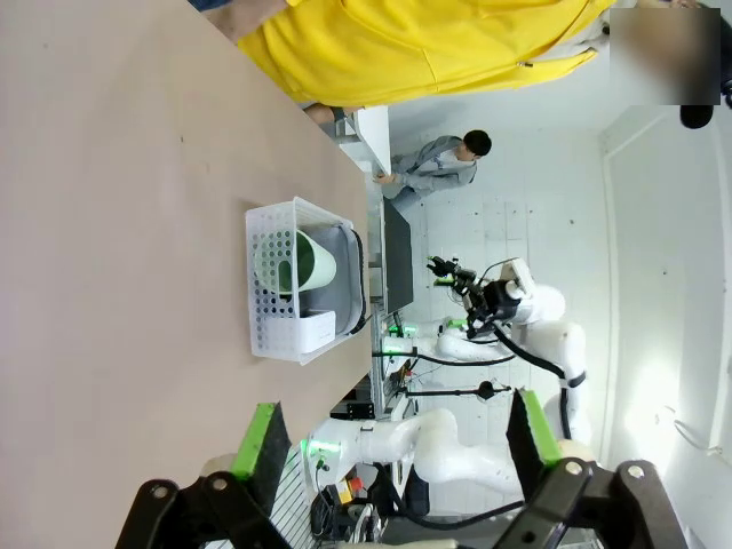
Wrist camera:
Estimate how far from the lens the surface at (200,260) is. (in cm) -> Somewhere near 42.9 centimetres.
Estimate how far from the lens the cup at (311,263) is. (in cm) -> Somewhere near 55.1 centimetres.
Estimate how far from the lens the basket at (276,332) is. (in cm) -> Somewhere near 52.3 centimetres.
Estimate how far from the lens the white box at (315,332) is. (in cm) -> Somewhere near 57.8 centimetres.
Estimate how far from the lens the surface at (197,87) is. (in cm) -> Somewhere near 40.4 centimetres.
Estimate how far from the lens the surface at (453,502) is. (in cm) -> Somewhere near 384.2 centimetres.
